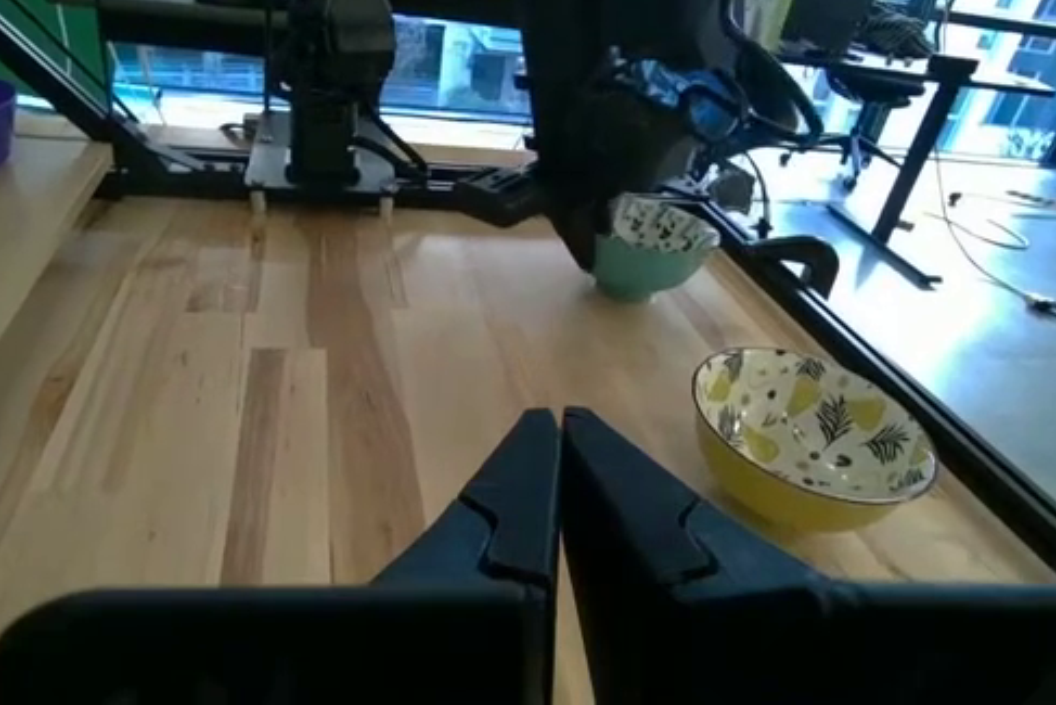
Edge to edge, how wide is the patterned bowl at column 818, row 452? 11.9 cm
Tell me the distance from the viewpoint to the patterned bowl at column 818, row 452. 39.4 cm
